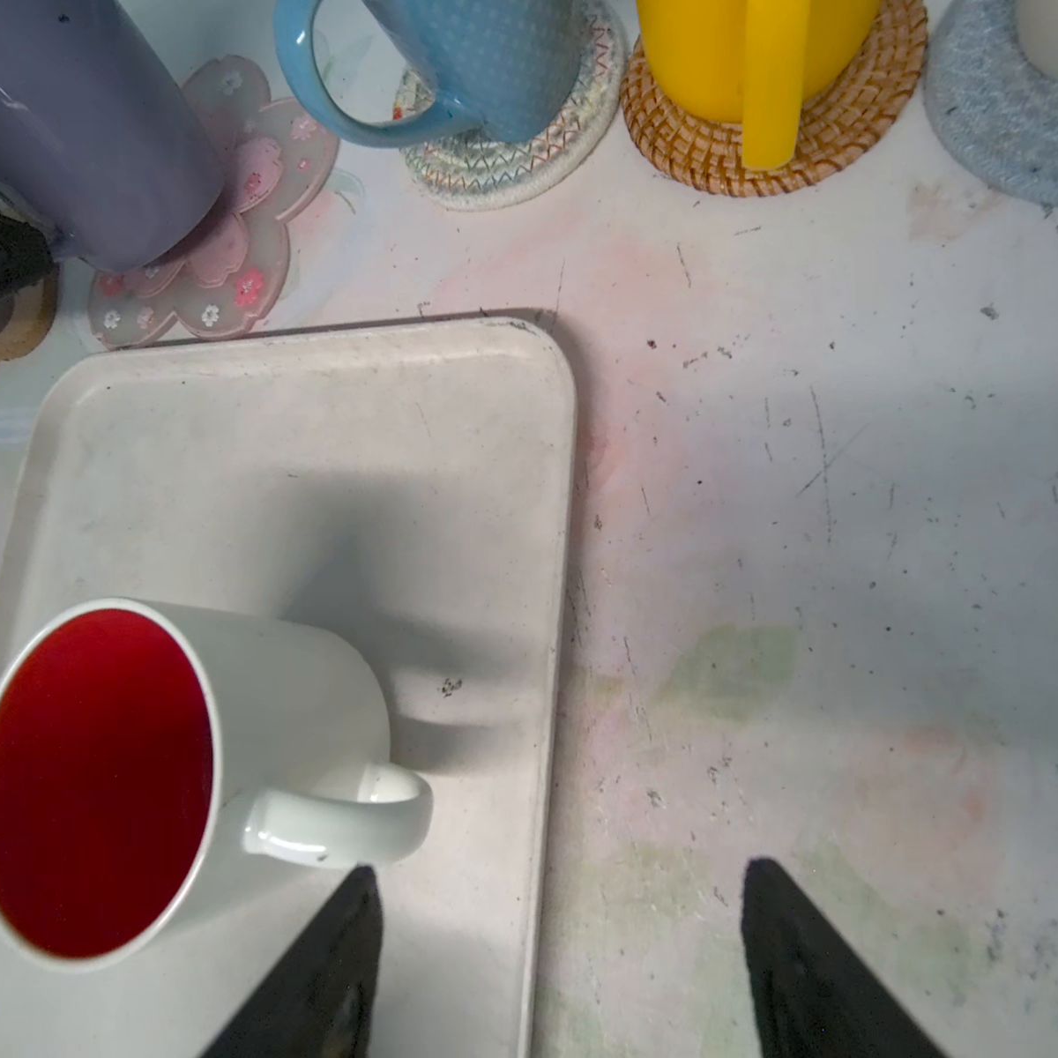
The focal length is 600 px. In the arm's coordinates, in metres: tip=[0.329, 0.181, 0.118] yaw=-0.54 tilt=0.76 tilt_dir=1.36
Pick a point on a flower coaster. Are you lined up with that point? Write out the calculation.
Flower coaster: at (234, 266)
Spot straight below the gripper: (645, 802)
Offset right in the image ≈ -0.186 m
Offset up in the image ≈ 0.223 m
Image right, in the arm's axes = (cos(yaw), sin(yaw)) = (cos(-0.54), sin(-0.54)) = (0.858, -0.514)
Image up, in the arm's axes = (-sin(yaw), cos(yaw)) = (0.514, 0.858)
Move = offset right × image right + offset up × image up = -0.186 × (0.858, -0.514) + 0.223 × (0.514, 0.858) = (-0.045, 0.287) m
Goal = tip + move = (0.329, 0.181) + (-0.045, 0.287) = (0.284, 0.468) m
Distance to move = √((-0.045)² + 0.287²) = 0.291 m
Lined up (within 0.02 m)? 0.291 ≥ 0.02, so no
